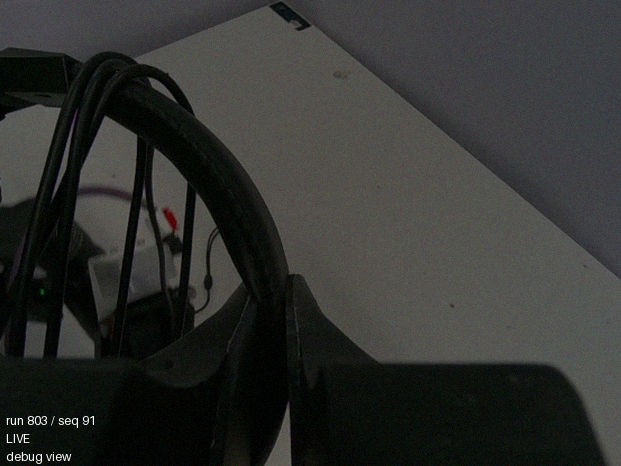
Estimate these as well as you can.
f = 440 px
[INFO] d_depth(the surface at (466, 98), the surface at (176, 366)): 61.5 cm
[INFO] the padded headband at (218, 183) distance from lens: 11.5 cm
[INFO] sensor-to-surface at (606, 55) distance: 49.9 cm
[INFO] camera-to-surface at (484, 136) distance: 69.7 cm
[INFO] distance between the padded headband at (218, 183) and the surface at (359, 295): 48.4 cm
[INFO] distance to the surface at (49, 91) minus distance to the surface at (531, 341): -43.5 cm
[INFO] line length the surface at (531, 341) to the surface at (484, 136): 32.1 cm
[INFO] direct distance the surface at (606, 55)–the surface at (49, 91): 57.6 cm
